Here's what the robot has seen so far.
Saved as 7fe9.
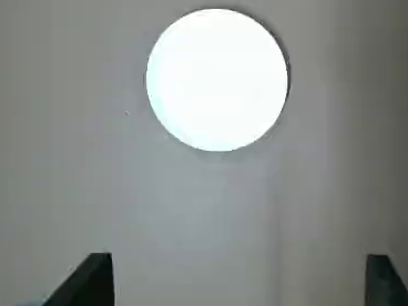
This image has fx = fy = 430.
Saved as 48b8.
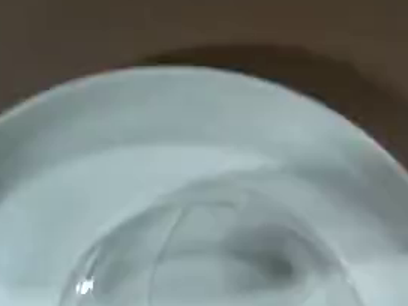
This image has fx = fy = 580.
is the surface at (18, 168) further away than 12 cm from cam yes
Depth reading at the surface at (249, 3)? 18.3 cm
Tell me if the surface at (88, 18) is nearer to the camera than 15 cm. no
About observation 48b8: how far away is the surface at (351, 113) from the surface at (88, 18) 8.9 cm
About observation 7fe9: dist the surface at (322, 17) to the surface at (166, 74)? 21.8 cm
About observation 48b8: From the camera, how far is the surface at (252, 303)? 19.1 cm
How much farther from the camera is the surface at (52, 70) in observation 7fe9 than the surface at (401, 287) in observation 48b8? 43.7 cm
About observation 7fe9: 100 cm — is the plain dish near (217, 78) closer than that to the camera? yes
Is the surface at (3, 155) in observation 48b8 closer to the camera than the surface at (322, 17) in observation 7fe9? yes
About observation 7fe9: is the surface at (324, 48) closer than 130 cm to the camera yes
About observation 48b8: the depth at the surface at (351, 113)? 18.3 cm
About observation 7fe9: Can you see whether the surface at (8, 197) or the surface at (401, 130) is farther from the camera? the surface at (8, 197)
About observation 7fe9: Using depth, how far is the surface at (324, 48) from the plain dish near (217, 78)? 14.6 cm
